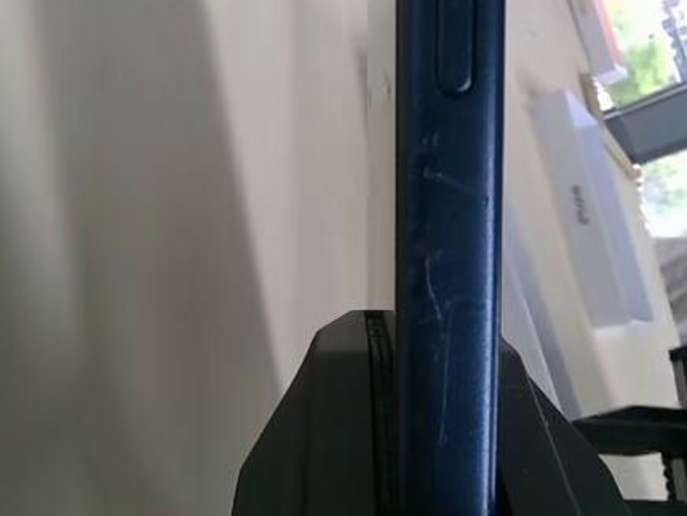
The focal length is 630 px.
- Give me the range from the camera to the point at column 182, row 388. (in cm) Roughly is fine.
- 12 cm.
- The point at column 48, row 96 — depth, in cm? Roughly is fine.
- 12 cm.
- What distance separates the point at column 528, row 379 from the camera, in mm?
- 78 mm.
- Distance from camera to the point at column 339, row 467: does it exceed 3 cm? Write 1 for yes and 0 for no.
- 1
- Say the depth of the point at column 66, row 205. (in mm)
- 115 mm.
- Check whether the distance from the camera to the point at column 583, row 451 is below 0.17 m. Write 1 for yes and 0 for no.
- 1
